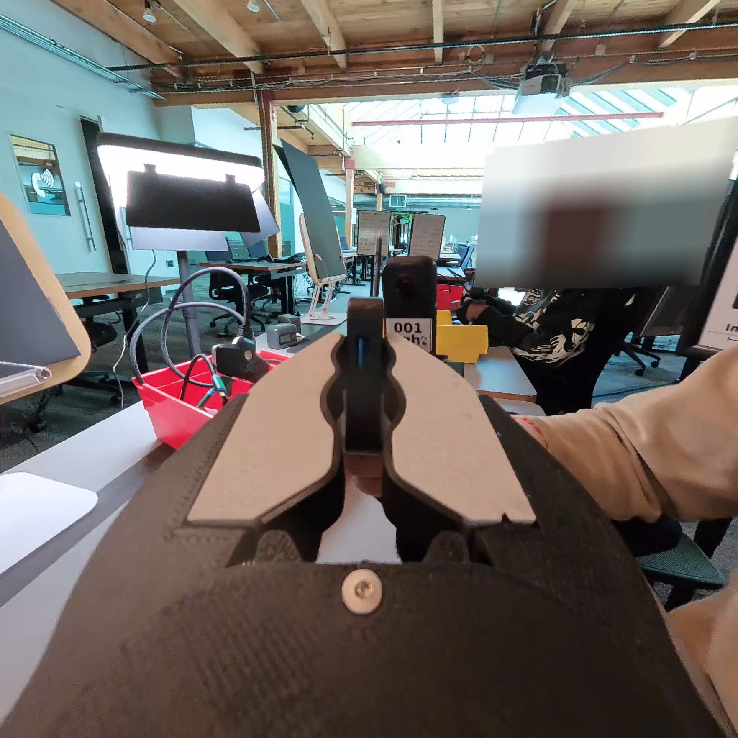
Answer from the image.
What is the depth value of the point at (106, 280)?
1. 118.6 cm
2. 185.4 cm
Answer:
2
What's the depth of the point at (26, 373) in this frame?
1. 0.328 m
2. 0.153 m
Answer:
1
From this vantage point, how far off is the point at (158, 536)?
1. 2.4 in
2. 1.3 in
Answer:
1
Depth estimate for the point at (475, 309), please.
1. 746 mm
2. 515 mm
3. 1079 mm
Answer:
3
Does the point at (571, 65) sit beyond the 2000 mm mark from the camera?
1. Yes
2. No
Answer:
1
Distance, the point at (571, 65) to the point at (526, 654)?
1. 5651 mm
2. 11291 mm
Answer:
1
